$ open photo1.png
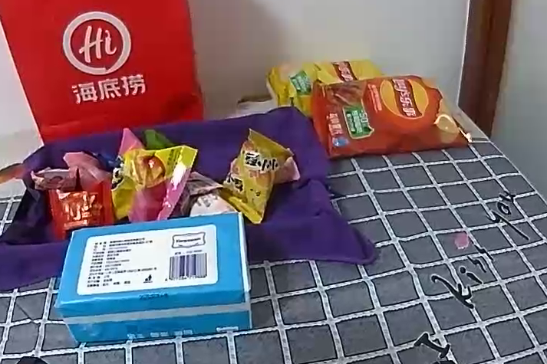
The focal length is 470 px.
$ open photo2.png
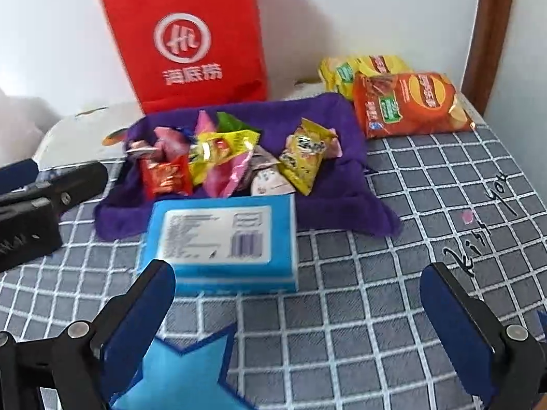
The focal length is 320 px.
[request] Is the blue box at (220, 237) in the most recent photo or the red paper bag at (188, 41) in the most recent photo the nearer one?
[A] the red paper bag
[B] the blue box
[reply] [B]
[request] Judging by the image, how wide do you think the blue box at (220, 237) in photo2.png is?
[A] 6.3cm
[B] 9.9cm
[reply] [B]
